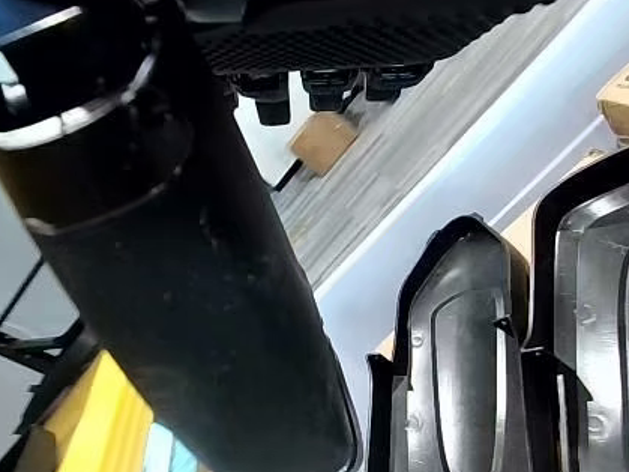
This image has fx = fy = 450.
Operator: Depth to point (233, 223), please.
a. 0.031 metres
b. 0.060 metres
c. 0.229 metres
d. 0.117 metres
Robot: b.
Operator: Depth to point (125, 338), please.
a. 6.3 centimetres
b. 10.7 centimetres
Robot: a.
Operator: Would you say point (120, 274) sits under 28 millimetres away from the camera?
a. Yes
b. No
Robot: b.
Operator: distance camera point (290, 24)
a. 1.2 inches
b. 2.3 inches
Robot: b.
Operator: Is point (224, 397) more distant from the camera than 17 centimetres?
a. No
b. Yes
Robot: a.
